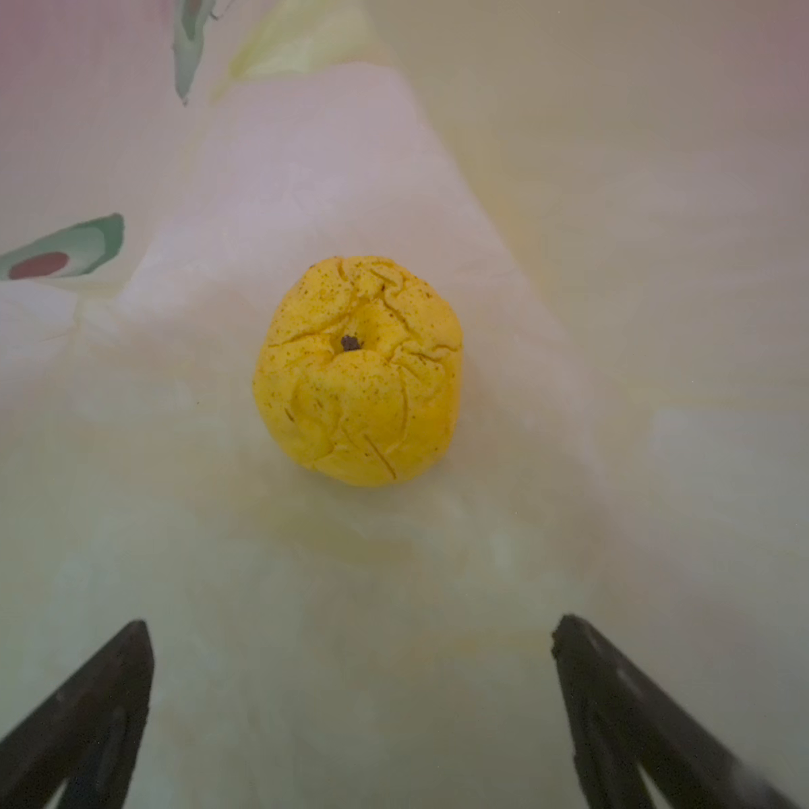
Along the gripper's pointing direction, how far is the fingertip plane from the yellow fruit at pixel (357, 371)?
0.058 metres.

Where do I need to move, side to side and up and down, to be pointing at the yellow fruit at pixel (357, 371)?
That's 0.002 metres right and 0.034 metres up.

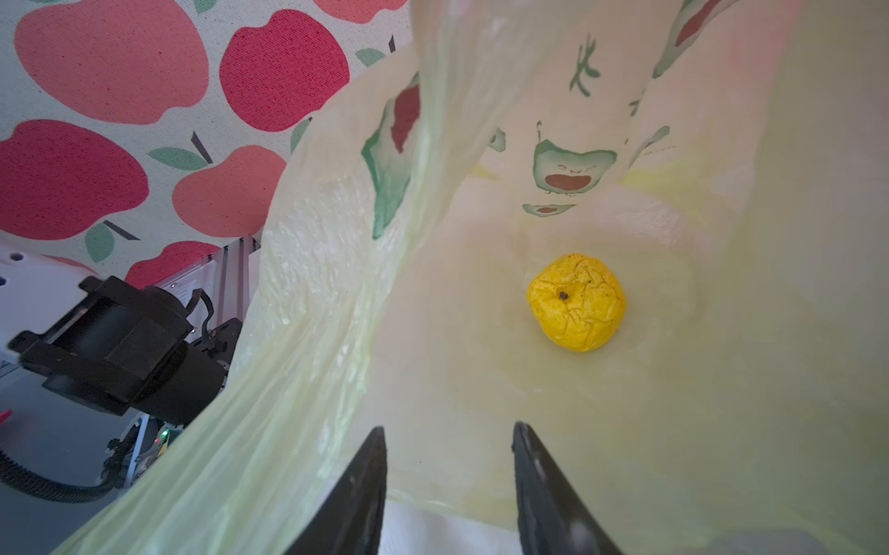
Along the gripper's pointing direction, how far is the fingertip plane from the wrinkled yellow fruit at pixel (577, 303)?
0.135 metres.

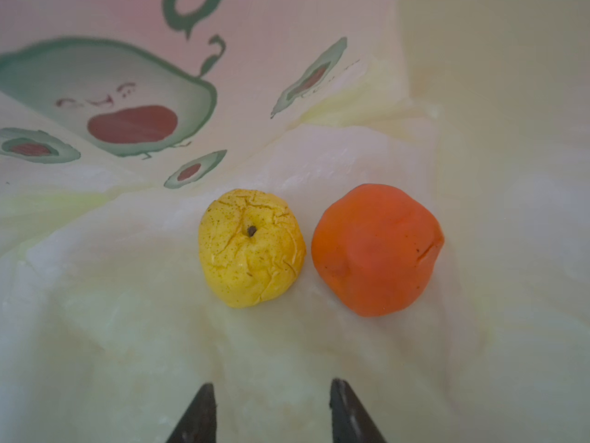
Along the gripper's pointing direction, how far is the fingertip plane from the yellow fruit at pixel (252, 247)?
0.097 metres.

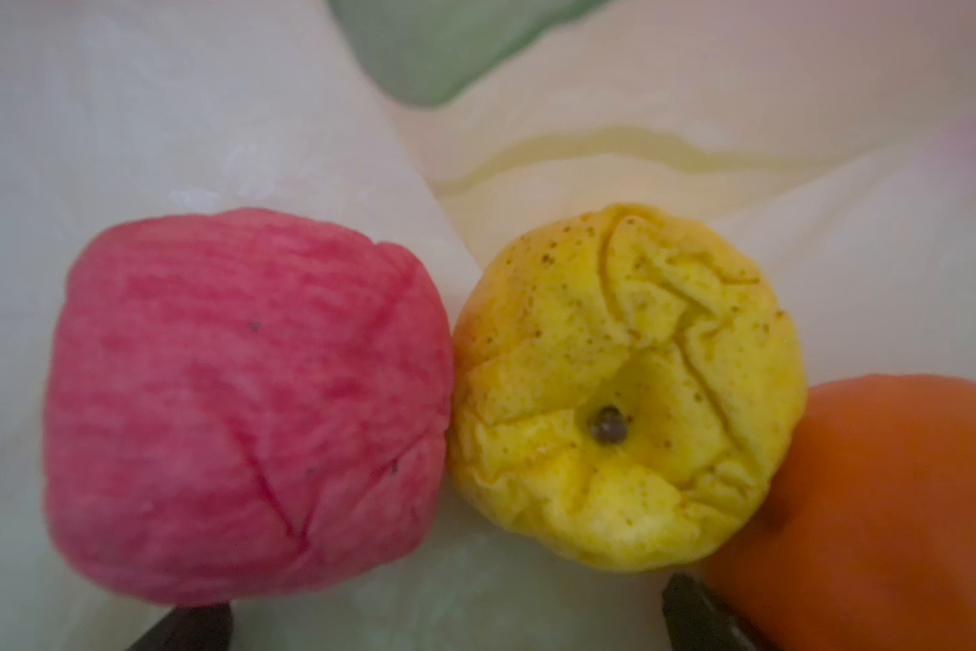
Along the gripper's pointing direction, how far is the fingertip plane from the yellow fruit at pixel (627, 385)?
0.008 metres.

